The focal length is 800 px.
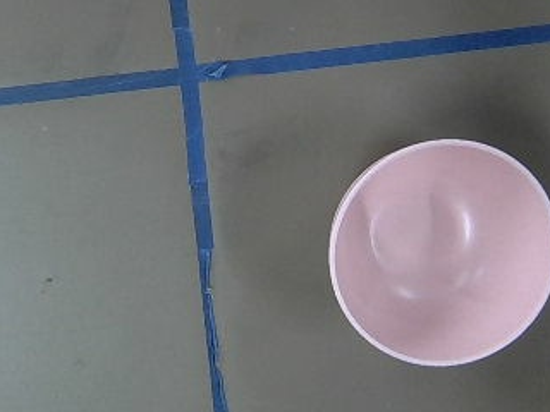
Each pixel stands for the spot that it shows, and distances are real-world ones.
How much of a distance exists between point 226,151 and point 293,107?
0.046m

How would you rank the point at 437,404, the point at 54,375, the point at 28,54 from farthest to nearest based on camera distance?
the point at 437,404
the point at 54,375
the point at 28,54

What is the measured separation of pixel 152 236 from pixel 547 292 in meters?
0.215

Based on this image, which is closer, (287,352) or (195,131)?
(195,131)

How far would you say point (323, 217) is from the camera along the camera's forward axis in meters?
0.472

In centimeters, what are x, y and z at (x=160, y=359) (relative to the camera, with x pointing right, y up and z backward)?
(-6.8, -9.1, -47.4)

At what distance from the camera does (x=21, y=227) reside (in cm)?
44.9

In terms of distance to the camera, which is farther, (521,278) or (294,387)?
(294,387)

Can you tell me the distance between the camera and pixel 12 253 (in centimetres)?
45.1

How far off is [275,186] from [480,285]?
0.422 ft

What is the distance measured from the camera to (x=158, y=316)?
469 mm

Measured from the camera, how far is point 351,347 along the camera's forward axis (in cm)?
48.9

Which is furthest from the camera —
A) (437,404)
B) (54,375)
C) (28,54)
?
(437,404)

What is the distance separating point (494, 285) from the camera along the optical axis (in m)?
0.464

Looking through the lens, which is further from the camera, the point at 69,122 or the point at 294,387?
the point at 294,387

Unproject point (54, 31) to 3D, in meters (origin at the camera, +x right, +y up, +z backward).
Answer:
(-0.123, 0.097, -0.431)

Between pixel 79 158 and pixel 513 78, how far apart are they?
252mm

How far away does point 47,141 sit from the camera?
442mm

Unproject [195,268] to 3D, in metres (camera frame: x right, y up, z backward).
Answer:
(-0.047, -0.037, -0.467)

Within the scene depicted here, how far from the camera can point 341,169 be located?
0.468 metres

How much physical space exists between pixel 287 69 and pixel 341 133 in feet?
0.158

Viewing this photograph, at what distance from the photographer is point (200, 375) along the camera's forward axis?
47.9 centimetres

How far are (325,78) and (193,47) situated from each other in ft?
0.253
